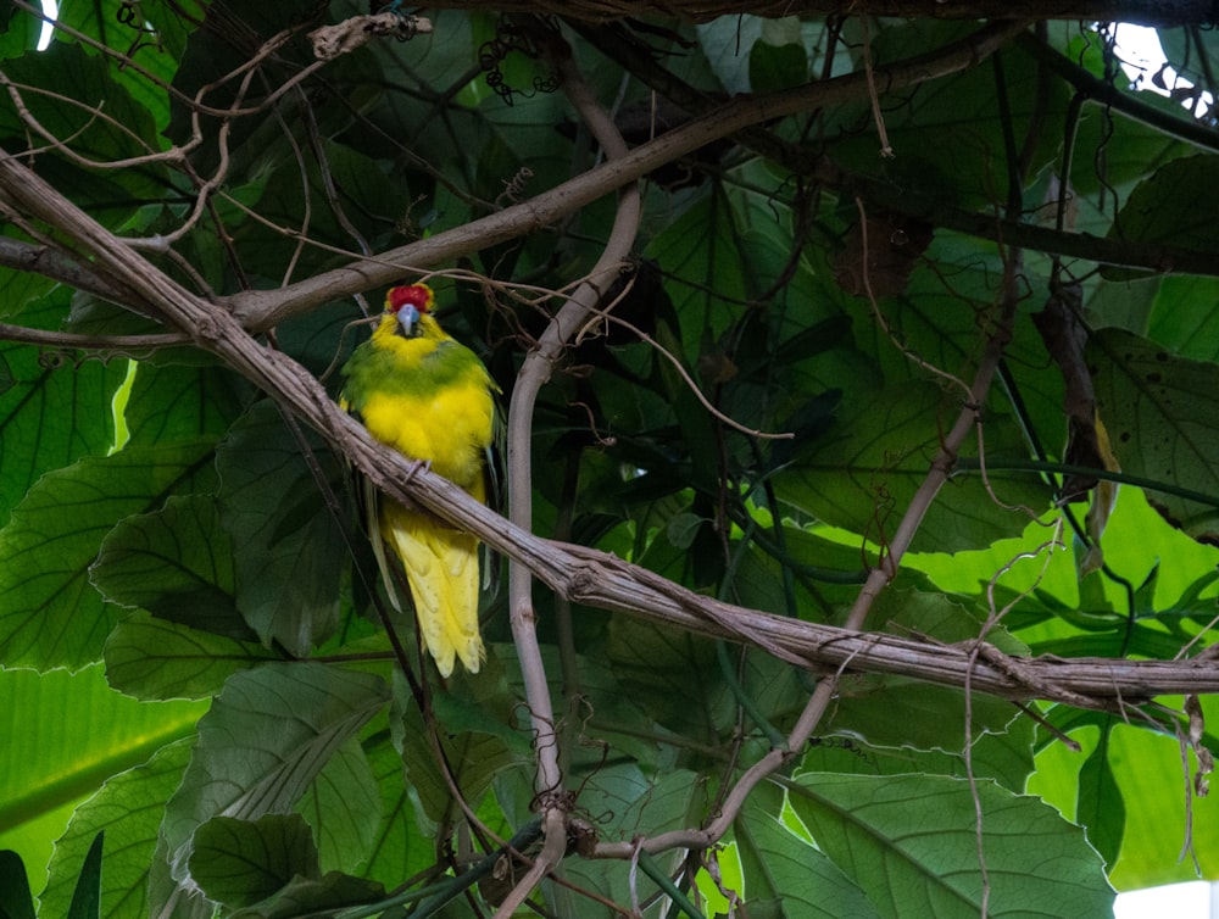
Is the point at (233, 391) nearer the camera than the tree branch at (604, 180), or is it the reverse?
tree branch at (604, 180)
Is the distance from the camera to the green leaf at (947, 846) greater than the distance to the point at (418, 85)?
No.
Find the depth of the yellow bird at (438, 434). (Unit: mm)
1263
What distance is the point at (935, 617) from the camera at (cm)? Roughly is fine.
119
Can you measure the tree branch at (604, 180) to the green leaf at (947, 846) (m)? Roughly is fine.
0.46
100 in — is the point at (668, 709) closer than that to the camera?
Yes.
